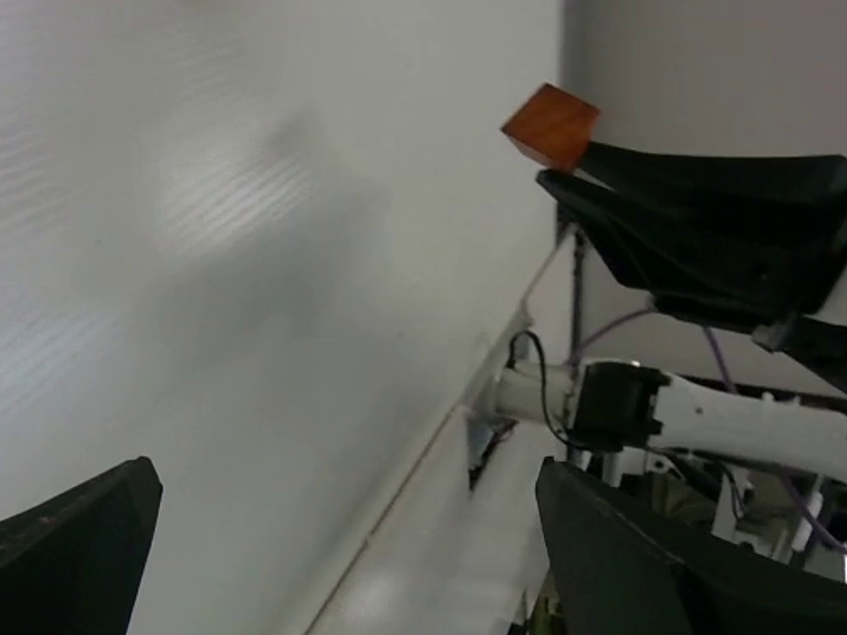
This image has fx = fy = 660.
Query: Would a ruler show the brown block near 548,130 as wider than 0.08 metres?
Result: no
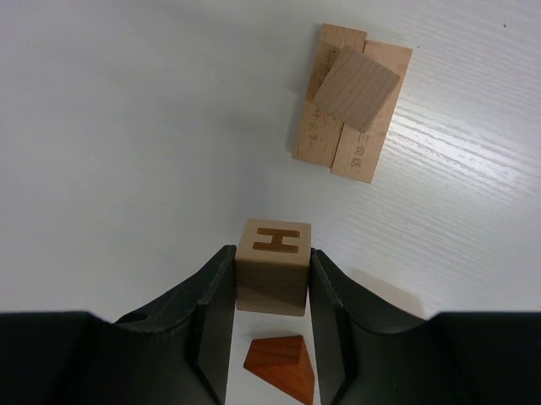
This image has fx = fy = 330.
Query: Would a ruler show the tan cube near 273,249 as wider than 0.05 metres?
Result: no
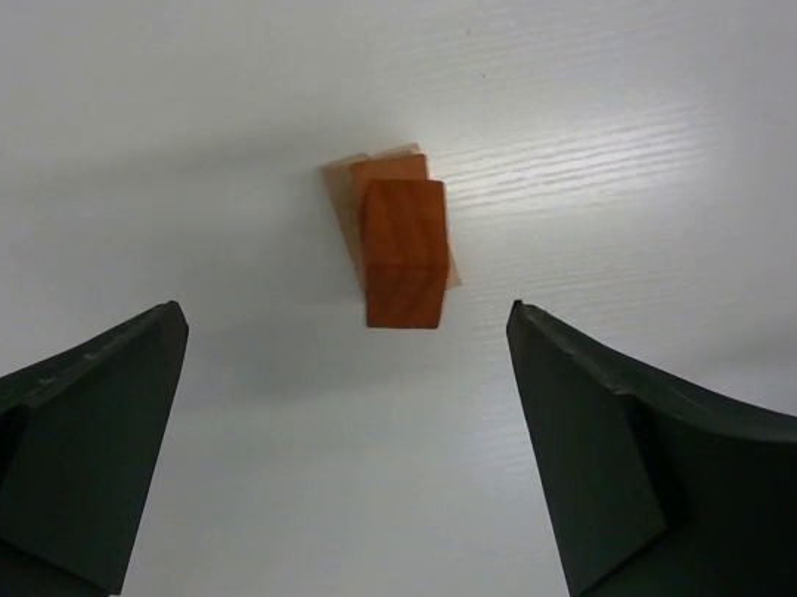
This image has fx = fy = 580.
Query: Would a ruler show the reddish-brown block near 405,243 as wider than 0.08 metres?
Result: no
